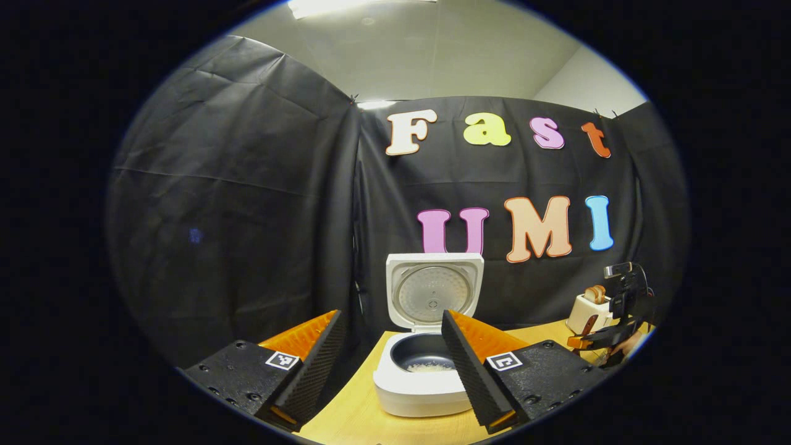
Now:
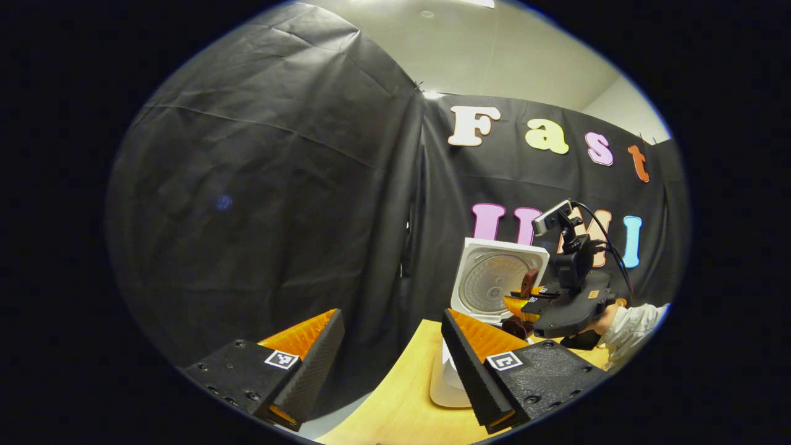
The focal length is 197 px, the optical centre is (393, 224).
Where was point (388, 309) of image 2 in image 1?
[352, 325]
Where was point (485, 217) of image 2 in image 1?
[431, 224]
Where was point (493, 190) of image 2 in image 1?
[435, 195]
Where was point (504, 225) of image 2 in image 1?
[451, 229]
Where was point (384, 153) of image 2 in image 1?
[315, 177]
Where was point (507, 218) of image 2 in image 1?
[453, 221]
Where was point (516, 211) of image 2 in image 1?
[462, 213]
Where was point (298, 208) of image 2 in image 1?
[233, 245]
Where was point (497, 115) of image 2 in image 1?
[433, 117]
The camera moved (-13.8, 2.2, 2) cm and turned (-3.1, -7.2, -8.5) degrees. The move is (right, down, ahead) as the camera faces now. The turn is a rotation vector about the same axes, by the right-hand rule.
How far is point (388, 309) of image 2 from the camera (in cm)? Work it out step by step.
Match in image 1: (352, 325)
Lens distortion: too large to triangulate
Depth ≈ 82.2 cm
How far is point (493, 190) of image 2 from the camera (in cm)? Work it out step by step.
Match in image 1: (435, 195)
Lens distortion: too large to triangulate
Depth ≈ 80.0 cm
